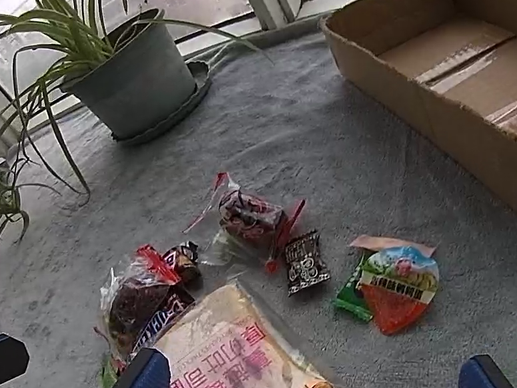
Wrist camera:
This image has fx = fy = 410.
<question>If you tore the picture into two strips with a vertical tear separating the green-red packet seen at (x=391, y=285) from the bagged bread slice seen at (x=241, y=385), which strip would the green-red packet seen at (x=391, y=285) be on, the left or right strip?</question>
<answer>right</answer>
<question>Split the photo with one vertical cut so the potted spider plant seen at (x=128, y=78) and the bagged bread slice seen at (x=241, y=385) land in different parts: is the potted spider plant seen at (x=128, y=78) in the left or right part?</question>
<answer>left</answer>
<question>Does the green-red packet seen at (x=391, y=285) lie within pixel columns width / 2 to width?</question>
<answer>yes</answer>
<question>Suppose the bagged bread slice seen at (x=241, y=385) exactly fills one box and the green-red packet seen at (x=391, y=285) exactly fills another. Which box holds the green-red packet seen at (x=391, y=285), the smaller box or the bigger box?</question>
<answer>the smaller box</answer>
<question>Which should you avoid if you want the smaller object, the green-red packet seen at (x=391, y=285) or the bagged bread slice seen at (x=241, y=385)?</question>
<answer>the bagged bread slice</answer>
